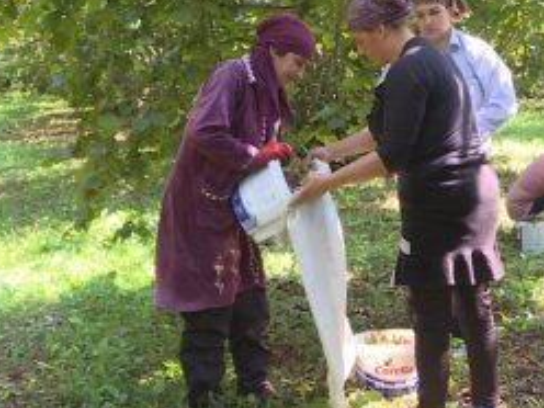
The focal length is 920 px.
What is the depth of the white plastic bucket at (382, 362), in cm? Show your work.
Opposite edges: (386, 329), (386, 396)
Real size ≈ 31.3 cm
Size in pixels = 396 − 329 = 67 px
Depth = focal length × real size / size in pixels = 920 × 31.3 / 67 = 429.8 cm
